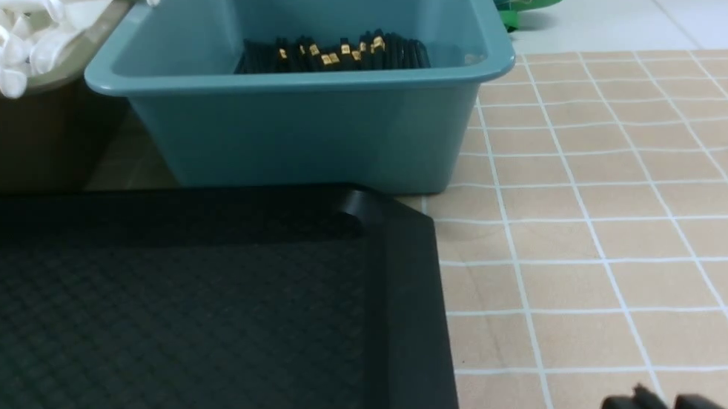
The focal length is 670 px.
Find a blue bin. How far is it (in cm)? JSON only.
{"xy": [305, 131], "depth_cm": 36.9}
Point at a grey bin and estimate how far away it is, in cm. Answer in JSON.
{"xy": [1, 139], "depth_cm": 36.7}
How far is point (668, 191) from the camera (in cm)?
41.6
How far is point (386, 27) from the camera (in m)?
0.597
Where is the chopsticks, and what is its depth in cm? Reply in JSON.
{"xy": [335, 53], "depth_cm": 57.1}
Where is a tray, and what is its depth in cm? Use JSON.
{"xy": [141, 346], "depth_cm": 31.6}
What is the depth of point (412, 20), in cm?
59.4
